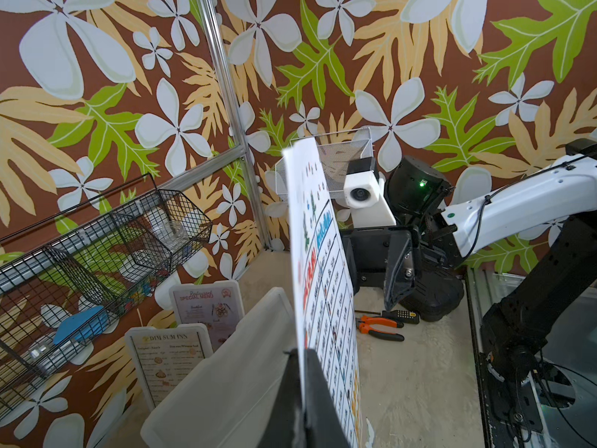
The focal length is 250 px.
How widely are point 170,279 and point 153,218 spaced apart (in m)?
0.172

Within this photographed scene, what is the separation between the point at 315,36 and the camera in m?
0.633

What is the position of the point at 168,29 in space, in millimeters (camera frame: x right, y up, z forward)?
(-326, 457, 633)

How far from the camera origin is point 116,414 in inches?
23.61

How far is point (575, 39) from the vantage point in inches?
17.68

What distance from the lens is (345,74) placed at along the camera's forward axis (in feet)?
2.118

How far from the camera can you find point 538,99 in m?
0.509

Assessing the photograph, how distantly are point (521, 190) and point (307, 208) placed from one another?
38.0 cm

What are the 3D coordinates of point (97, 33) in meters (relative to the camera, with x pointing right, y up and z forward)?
(-0.396, 0.353, 0.500)

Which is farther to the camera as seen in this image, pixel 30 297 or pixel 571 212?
pixel 30 297

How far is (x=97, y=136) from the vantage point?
1.688 feet

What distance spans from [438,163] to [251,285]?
0.675 metres

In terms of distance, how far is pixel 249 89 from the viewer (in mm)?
794

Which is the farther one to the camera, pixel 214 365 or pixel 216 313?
pixel 216 313

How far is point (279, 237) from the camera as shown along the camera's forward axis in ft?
3.495

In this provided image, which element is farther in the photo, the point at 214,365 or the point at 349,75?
the point at 349,75

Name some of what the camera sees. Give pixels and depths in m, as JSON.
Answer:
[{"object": "white rack", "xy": [226, 372], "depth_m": 0.337}, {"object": "Dim Sum Inn menu", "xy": [169, 364], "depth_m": 0.509}, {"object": "pink special menu", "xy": [205, 310], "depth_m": 0.593}]

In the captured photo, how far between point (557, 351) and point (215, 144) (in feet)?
3.284
